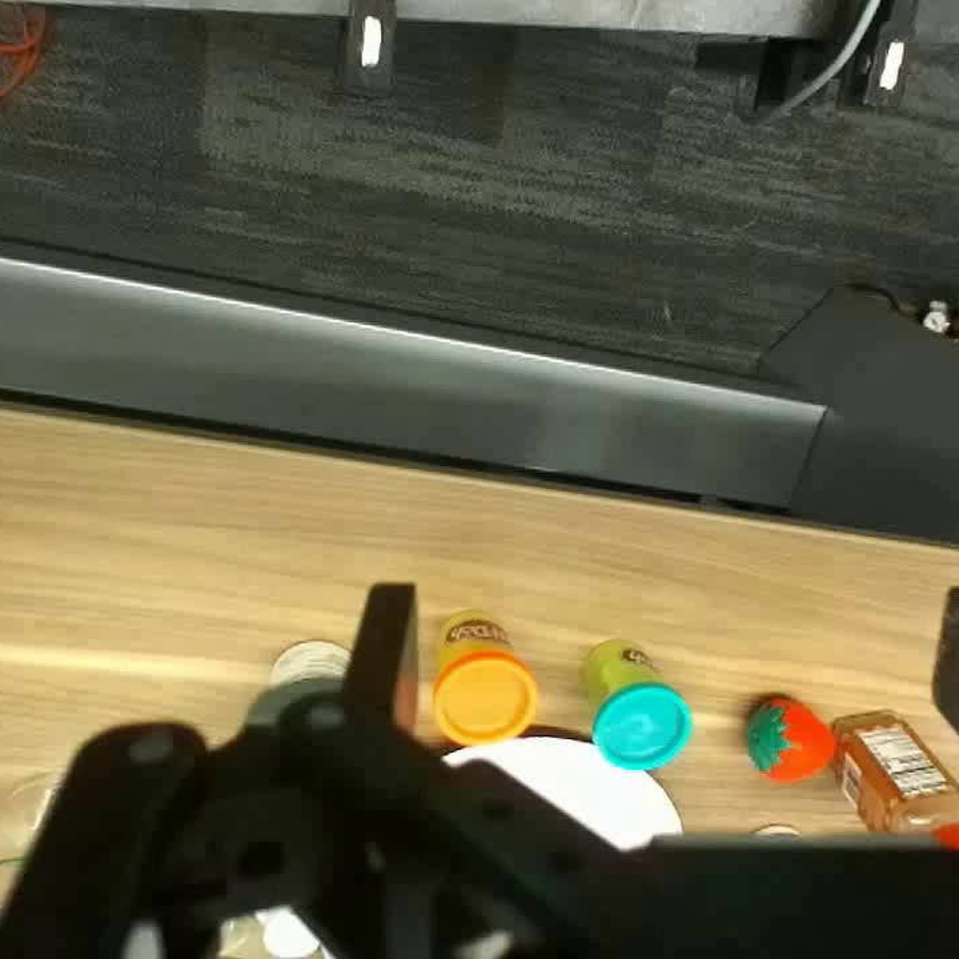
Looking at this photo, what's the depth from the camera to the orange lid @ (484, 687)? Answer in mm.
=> about 459 mm
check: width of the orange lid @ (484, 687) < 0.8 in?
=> no
